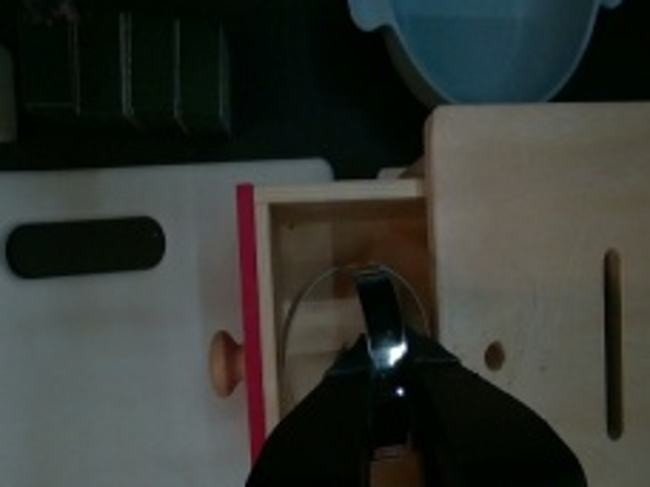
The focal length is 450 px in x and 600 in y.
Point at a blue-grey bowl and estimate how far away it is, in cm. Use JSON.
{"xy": [483, 12], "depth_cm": 27.4}
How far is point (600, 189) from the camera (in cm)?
17.8
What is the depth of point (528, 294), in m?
0.17
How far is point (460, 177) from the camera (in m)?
0.17
